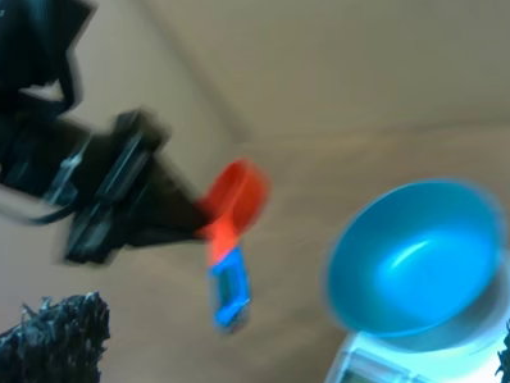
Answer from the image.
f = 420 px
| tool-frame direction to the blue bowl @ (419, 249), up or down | Down. |
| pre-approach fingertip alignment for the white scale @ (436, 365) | 107 mm right, then 236 mm down. |
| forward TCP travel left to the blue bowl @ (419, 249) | 293 mm. |
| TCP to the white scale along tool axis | 184 mm. |
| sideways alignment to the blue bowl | 112 mm right. |
